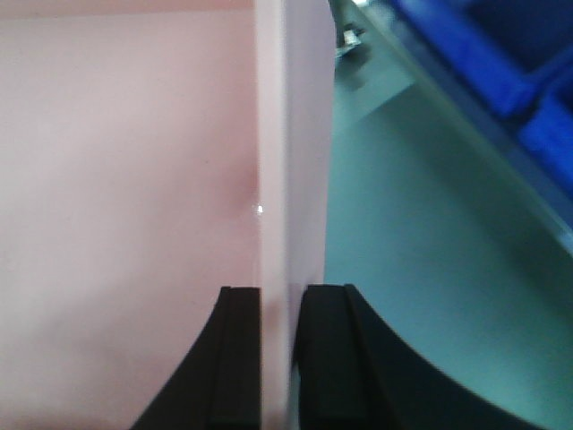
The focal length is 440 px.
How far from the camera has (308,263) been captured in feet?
0.48

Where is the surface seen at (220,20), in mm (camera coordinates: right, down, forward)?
(-30, -86, 210)

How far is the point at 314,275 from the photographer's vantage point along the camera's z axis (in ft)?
0.52

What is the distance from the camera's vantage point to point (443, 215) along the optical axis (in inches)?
46.29

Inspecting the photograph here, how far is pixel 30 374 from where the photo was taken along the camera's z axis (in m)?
0.22

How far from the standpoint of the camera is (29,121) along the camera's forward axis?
0.690 feet

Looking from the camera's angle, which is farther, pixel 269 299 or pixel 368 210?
pixel 368 210

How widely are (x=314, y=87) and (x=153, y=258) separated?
4.06 inches

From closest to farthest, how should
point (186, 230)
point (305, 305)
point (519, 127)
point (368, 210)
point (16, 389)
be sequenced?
point (305, 305), point (186, 230), point (16, 389), point (519, 127), point (368, 210)

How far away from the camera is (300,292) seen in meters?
0.11

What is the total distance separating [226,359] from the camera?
0.08m

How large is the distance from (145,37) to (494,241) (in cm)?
113.1

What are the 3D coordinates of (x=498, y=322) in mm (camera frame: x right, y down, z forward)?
(522, 295, 1081)

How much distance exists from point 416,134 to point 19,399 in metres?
1.19

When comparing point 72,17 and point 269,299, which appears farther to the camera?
point 72,17

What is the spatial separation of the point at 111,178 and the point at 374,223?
3.438 feet

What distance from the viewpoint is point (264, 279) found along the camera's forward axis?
0.10m

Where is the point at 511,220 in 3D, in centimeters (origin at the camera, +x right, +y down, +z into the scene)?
(59.0, 5.1, 115.0)

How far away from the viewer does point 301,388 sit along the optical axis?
8.5 cm

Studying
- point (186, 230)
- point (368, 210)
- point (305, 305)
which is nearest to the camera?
point (305, 305)

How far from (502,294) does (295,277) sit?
114.7cm

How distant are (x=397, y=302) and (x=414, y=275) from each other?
0.08 meters

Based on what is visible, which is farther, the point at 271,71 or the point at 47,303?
the point at 47,303
